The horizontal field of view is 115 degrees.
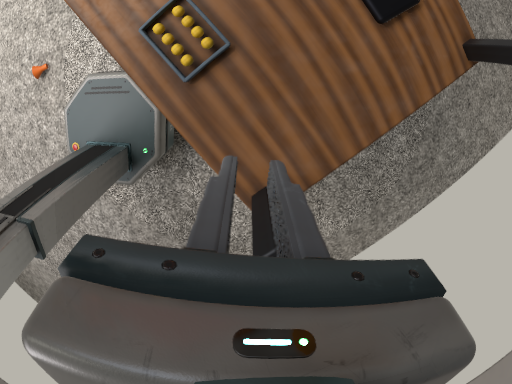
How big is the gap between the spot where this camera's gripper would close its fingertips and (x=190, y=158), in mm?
1237

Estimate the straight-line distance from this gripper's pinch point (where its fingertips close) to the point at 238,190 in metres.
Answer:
0.397

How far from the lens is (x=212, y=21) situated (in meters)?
0.434

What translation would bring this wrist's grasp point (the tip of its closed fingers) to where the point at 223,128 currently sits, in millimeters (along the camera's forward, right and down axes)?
(329, -67, -120)

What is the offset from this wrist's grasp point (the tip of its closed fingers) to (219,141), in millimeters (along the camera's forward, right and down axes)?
(342, -77, -94)

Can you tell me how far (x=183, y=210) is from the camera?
1.523m

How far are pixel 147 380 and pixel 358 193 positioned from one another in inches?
63.24

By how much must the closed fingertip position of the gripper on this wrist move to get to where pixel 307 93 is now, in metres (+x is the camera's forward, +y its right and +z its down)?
(0.299, 0.112, -0.192)

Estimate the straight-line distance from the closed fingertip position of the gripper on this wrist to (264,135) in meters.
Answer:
0.356

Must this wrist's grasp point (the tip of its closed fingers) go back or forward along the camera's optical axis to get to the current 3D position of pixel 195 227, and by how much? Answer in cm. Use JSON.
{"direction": "back", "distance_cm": 10.0}

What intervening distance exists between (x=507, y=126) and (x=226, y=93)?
2.227 m

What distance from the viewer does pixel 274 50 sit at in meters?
0.466

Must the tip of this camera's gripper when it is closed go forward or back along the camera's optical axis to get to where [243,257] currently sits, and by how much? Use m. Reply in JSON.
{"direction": "back", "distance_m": 0.130}

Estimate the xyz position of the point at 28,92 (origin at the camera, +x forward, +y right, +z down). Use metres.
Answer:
(1.117, -1.493, -0.653)

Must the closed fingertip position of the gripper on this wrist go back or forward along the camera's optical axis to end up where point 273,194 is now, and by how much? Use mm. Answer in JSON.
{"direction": "back", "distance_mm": 38}

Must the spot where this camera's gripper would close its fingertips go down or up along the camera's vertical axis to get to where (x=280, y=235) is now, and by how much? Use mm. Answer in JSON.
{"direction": "down", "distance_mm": 38}

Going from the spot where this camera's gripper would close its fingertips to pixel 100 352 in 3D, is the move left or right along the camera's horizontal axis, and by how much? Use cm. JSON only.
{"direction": "left", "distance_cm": 3.0}

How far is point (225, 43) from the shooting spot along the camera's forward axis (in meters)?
0.457

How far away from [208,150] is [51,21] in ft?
4.964

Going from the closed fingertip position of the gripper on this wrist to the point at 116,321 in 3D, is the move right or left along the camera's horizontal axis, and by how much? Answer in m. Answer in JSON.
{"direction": "left", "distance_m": 0.030}
